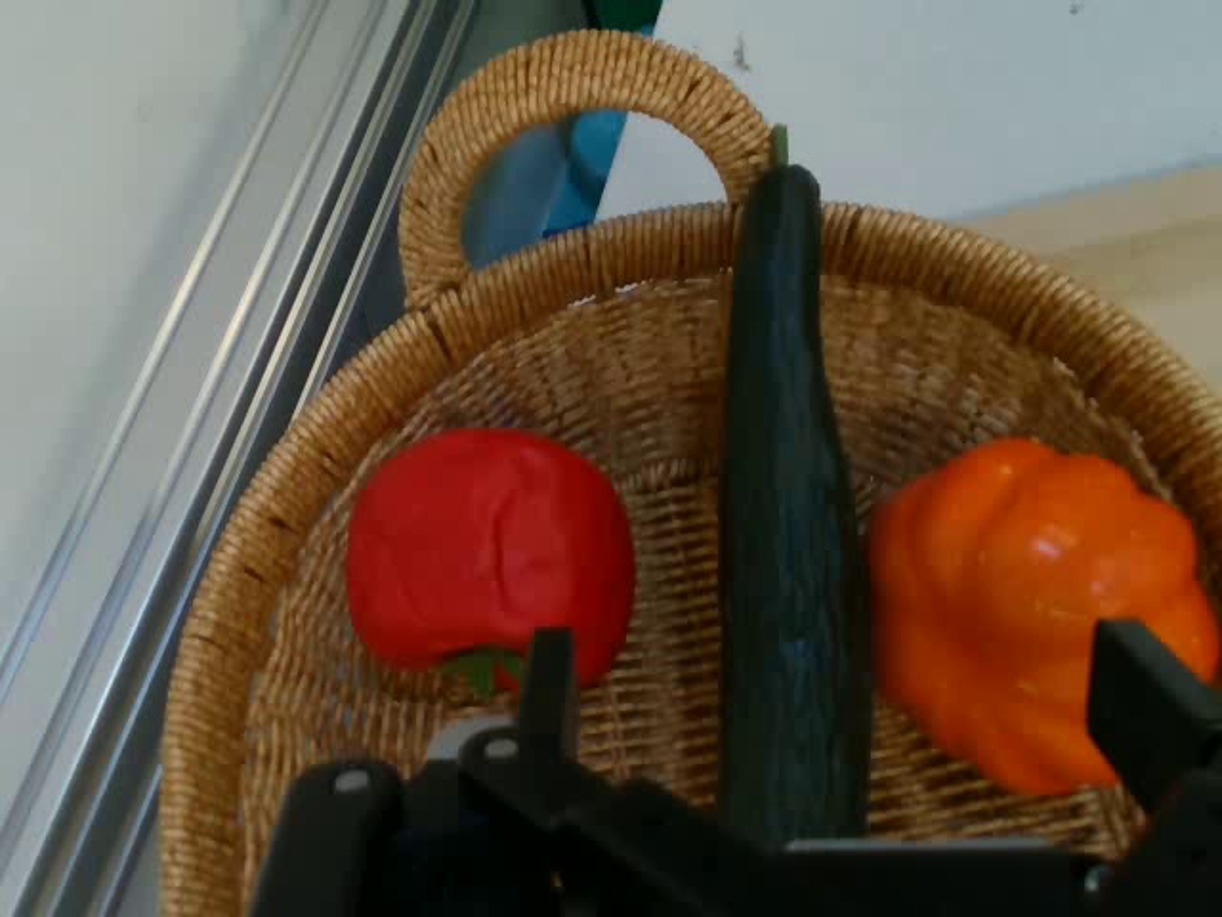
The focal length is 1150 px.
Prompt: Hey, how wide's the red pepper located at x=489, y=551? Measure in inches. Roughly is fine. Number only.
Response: 3

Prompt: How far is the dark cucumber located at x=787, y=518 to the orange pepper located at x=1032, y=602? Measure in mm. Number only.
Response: 55

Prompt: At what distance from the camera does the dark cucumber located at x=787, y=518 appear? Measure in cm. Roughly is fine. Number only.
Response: 26

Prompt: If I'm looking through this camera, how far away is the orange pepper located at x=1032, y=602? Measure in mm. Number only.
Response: 241

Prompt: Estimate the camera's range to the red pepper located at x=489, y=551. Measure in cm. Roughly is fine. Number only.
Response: 28

